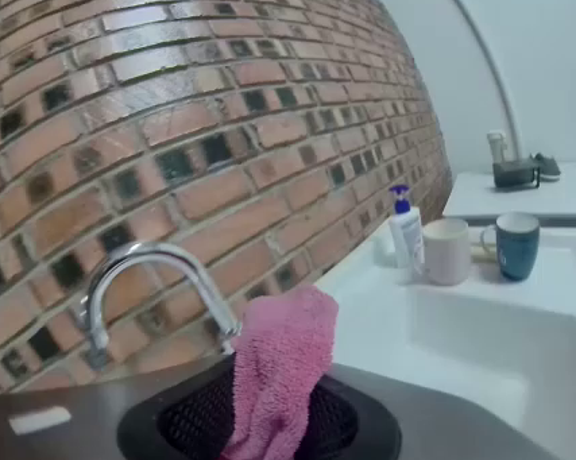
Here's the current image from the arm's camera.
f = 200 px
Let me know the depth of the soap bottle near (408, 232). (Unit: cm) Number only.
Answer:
38.5
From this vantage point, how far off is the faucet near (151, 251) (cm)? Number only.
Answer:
17.0
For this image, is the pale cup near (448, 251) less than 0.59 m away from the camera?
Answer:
yes
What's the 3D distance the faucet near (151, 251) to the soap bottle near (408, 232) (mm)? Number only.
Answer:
429
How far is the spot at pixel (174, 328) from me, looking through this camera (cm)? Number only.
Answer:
24.0
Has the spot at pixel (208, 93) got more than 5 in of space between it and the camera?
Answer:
yes
